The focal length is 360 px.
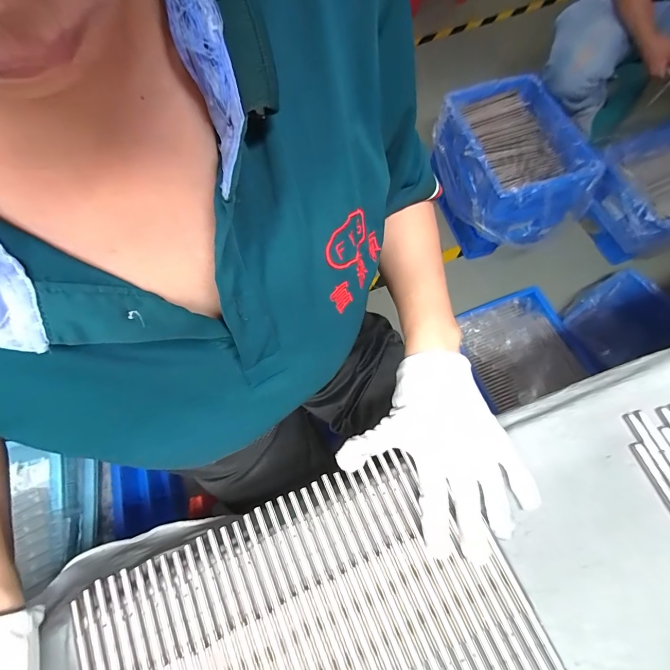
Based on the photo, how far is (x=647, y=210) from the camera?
987mm

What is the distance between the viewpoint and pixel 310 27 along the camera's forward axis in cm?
17.5

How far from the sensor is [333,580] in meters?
0.280

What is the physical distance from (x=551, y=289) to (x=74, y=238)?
1.411 meters

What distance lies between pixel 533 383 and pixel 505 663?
0.827 m

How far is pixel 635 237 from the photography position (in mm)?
1056

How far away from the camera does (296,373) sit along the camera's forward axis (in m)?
0.249

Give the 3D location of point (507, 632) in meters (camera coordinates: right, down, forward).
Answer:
(0.127, 0.218, 0.266)

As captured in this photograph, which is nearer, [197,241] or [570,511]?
[197,241]

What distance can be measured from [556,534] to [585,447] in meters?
0.077

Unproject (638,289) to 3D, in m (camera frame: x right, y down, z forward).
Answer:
(0.864, -0.130, 1.032)

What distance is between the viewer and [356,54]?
204 mm

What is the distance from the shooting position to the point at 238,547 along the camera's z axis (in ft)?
0.952

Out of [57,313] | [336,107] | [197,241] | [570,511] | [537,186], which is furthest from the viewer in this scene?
[537,186]

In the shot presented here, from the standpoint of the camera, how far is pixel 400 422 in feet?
1.035

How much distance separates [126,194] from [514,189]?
100.2 centimetres

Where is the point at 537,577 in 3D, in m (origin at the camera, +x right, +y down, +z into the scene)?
(0.155, 0.186, 0.278)

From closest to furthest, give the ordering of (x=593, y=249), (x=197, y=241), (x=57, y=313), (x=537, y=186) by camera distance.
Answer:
(x=57, y=313) → (x=197, y=241) → (x=537, y=186) → (x=593, y=249)

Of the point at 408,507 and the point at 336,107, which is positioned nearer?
the point at 336,107

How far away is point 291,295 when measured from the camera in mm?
222

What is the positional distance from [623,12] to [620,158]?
0.395 m

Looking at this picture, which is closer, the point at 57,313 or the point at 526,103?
the point at 57,313

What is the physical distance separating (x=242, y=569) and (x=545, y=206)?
108.3cm
